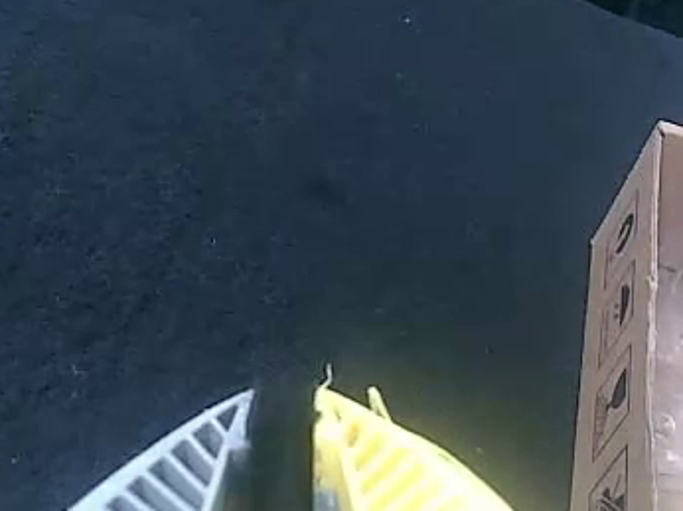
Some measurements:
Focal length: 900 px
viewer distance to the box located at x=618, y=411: 21.9 centimetres
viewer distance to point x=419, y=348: 25.9 centimetres
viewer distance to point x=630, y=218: 27.0 centimetres
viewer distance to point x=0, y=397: 22.3 centimetres
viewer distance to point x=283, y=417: 23.5 centimetres
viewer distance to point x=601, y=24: 41.0 centimetres
